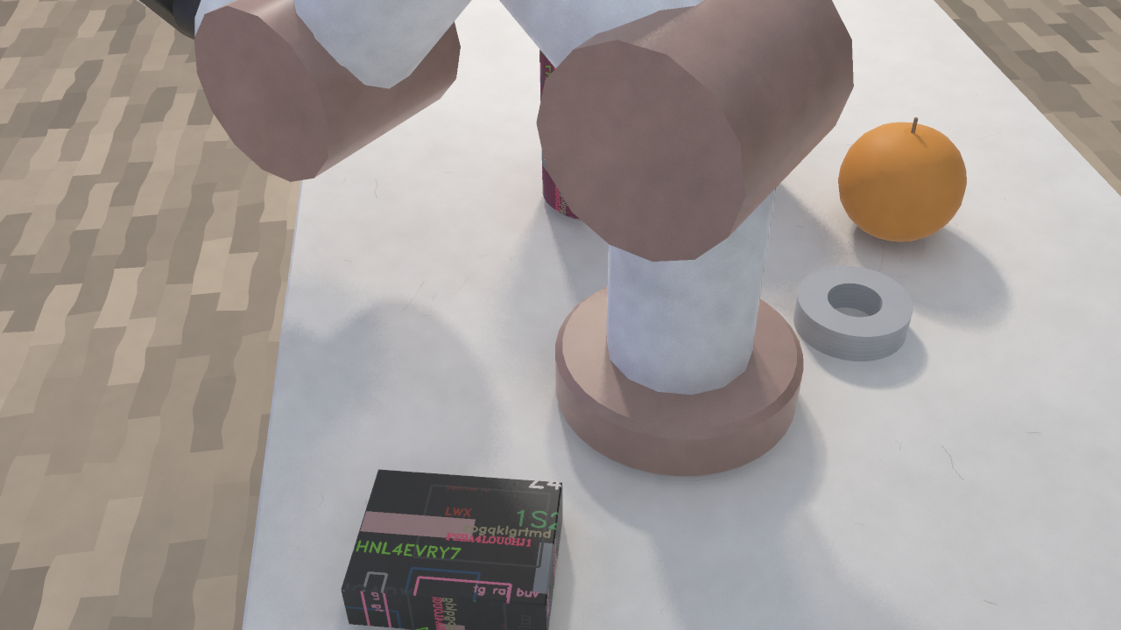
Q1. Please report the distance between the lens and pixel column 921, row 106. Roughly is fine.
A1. Approx. 84 cm

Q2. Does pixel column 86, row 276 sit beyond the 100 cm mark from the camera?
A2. Yes

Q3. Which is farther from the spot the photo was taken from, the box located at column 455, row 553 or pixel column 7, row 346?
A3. Pixel column 7, row 346

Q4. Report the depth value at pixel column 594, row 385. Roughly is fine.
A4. Approx. 55 cm

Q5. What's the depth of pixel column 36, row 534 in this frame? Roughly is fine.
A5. Approx. 136 cm

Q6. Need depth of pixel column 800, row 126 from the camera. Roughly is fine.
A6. Approx. 45 cm

